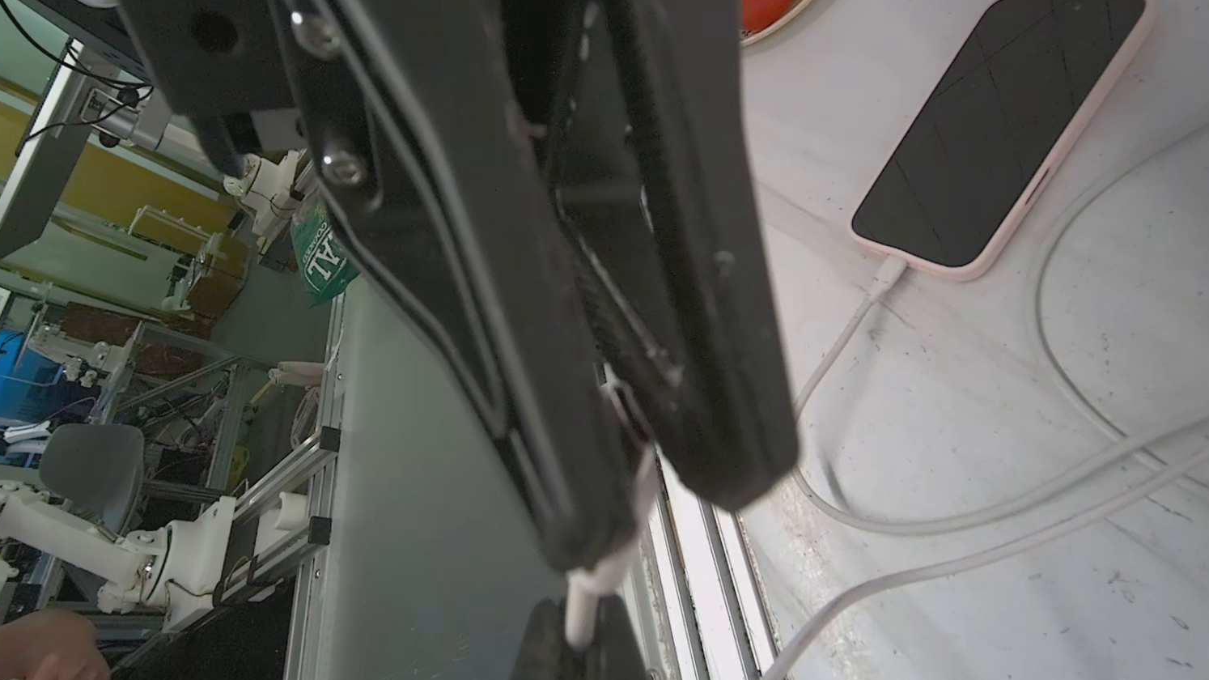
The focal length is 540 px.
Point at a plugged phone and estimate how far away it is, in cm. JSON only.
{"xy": [1000, 132], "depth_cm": 28.4}
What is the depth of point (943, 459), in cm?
26.1
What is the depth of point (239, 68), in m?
0.084
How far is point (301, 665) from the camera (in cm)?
60.7
